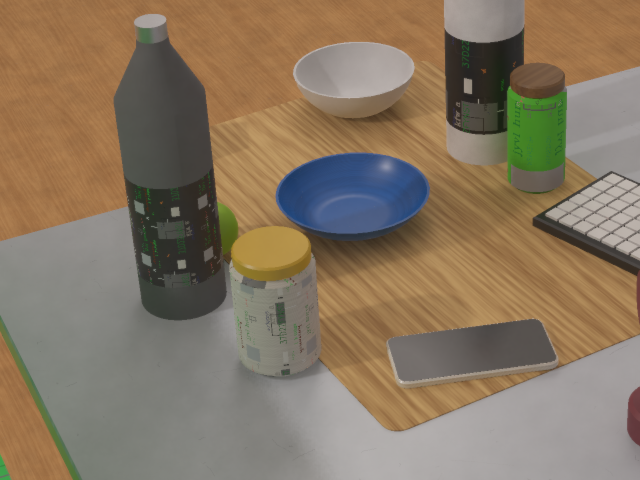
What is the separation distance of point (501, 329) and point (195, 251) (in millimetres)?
309

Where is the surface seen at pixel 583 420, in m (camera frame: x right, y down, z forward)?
(0.239, 0.164, 1.522)

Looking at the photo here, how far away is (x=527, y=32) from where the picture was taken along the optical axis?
353.2cm

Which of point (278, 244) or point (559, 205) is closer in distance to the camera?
point (278, 244)

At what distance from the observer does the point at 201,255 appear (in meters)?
1.657

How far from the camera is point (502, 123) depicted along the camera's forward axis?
6.165ft

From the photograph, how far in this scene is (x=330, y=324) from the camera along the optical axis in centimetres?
166.6

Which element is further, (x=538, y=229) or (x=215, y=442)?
(x=538, y=229)

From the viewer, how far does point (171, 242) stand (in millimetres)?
1638

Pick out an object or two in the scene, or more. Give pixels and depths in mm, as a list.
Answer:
- bottle (169, 178): 1598 mm

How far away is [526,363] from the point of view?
5.189 feet

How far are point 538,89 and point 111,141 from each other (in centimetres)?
160.0

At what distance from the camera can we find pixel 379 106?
1.977 metres

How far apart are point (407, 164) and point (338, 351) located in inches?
11.92

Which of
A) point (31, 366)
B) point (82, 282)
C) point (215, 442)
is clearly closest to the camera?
point (215, 442)

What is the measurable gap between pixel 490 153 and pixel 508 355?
36.8 cm

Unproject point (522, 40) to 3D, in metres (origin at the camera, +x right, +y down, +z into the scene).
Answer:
(0.223, -0.220, 1.850)

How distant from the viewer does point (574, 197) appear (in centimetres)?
180.6
